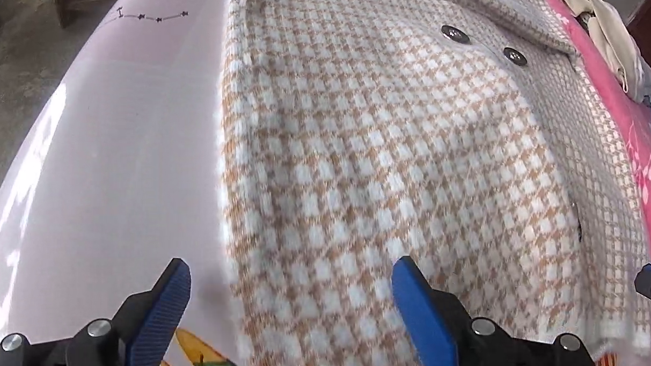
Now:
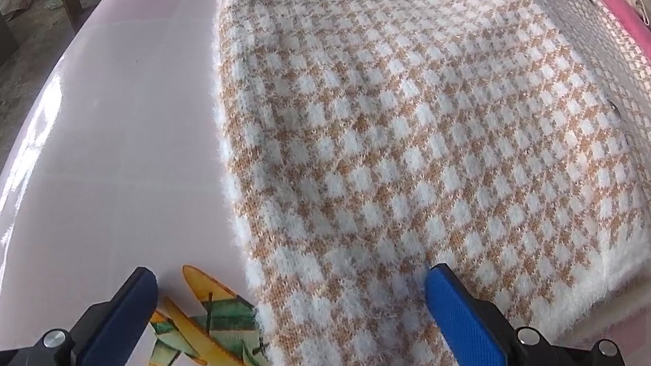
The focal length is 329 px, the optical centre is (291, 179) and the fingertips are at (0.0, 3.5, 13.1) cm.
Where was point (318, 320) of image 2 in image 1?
out of view
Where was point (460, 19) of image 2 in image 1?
[449, 106]
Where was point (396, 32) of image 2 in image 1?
[389, 119]
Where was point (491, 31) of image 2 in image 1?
[476, 125]
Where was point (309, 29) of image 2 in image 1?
[309, 110]
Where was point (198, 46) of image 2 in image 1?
[199, 111]
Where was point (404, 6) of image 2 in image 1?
[399, 85]
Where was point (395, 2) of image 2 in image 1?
[391, 81]
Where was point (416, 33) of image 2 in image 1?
[407, 122]
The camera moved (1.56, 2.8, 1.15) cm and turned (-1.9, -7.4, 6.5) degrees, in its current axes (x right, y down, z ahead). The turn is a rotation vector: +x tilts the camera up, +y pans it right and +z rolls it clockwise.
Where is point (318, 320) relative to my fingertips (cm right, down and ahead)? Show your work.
Same point in image 1: out of view, so can't triangulate
Depth by eye ≈ 8.3 cm
Right of the camera ≈ 0.7 cm
Down from the camera ≈ 3.8 cm
From the fingertips = (right, down, depth) - fingertips = (0.7, 3.8, 8.3) - (0.0, 3.5, 13.1) = (0.7, 0.3, -4.8) cm
Between the fingers? maybe
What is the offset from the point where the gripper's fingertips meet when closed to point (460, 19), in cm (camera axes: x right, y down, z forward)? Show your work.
Same point in image 1: (449, 106)
Lens distortion: too large to triangulate
Depth by eye ≈ 14.4 cm
Right of the camera ≈ 9.0 cm
Down from the camera ≈ -8.6 cm
From the fingertips = (right, down, depth) - fingertips = (9.0, -8.6, 14.4) - (0.0, 3.5, 13.1) = (9.0, -12.1, 1.3) cm
Between the fingers? no
